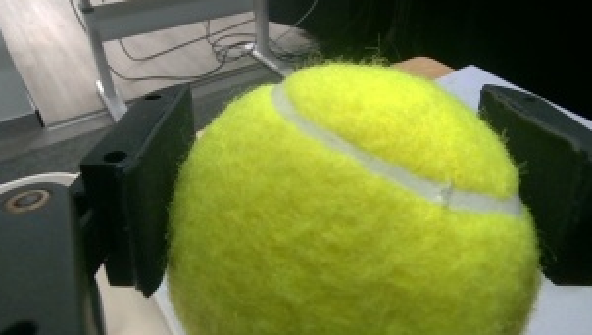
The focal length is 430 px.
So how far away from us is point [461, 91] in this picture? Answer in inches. 24.7
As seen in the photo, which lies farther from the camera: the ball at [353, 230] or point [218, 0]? point [218, 0]
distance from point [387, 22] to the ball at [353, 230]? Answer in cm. 184.9
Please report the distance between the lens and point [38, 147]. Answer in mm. 1593
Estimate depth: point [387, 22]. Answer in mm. 1755
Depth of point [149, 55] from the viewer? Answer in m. 2.219
